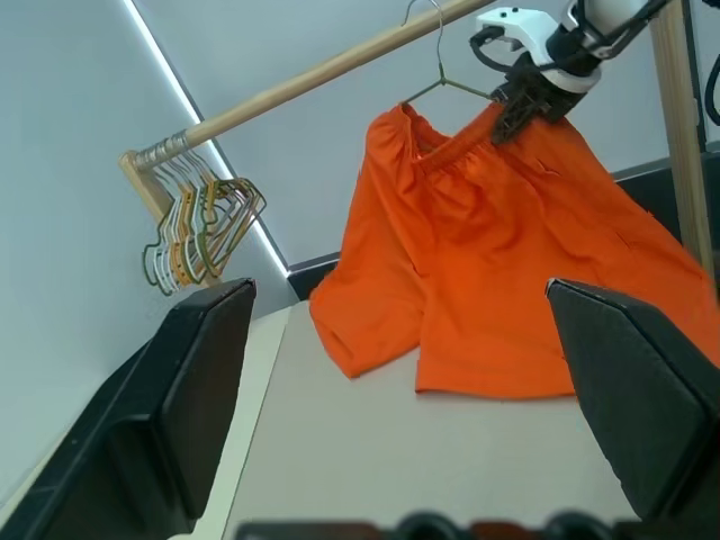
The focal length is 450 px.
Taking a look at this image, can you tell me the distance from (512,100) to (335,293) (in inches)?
12.68

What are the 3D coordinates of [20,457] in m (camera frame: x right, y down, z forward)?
(-0.454, 0.252, 0.587)

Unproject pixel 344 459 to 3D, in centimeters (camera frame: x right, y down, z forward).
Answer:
(-1.4, 16.8, 39.2)

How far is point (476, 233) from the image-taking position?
20.87 inches

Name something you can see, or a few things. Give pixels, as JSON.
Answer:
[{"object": "wire hanger", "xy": [442, 80]}]

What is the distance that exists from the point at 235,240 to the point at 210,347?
65.6 cm

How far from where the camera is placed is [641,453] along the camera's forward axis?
72 mm

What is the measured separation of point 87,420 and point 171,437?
0.46 inches

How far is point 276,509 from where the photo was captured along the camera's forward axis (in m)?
0.375

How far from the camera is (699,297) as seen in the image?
38.0 centimetres

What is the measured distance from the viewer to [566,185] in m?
0.467

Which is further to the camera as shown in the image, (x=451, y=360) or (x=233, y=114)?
(x=233, y=114)

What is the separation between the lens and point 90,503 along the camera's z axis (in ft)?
0.188

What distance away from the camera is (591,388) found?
87 mm

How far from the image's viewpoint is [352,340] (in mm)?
530

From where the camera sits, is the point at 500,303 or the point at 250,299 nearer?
the point at 250,299

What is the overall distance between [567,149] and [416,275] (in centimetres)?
21.1
